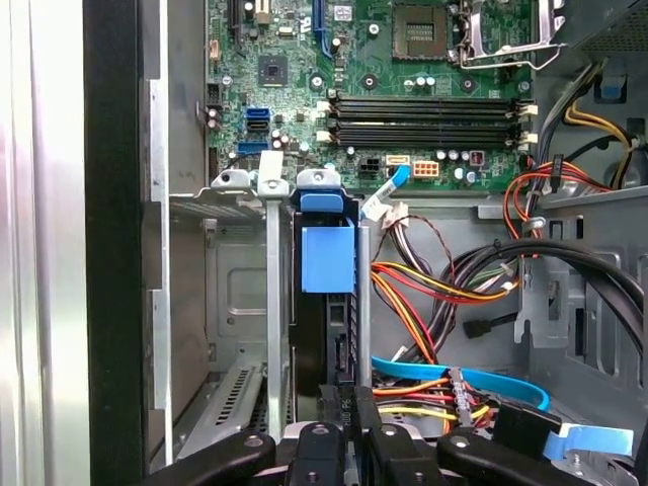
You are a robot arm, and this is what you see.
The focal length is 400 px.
> the depth at the disk seen at (326, 334) (millimetres)?
165
> the depth at the spot at pixel (372, 24) (millimetres)?
298
> the depth at the spot at pixel (610, 231) (millimetres)?
230
> the depth at the spot at pixel (373, 203) (millimetres)?
254
> the depth at the spot at pixel (536, 25) (millimetres)?
292
